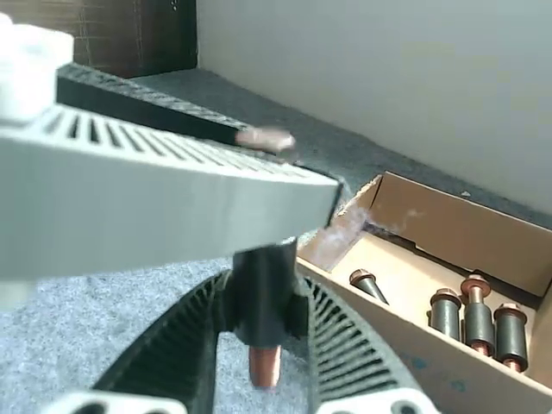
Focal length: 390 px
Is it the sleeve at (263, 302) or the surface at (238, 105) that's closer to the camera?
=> the sleeve at (263, 302)
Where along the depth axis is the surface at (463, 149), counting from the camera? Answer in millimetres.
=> 456 mm
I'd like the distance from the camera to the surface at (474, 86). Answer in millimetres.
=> 424 mm
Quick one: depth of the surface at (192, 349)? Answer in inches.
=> 3.5 in
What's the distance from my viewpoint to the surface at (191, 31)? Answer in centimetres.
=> 70.9 cm
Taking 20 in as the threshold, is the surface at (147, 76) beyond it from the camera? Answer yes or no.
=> yes
